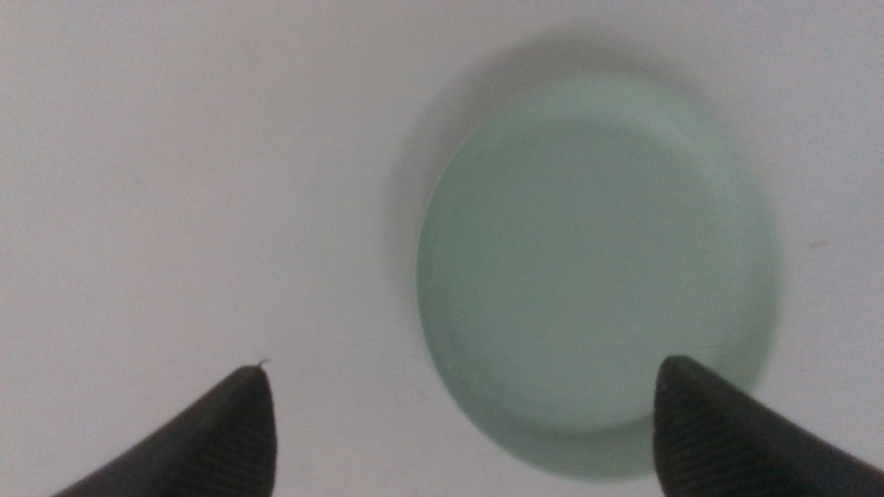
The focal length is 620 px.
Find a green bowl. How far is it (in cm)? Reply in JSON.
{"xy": [594, 276], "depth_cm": 31.4}
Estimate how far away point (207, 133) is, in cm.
28.0
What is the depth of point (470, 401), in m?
0.293
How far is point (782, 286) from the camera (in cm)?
32.9
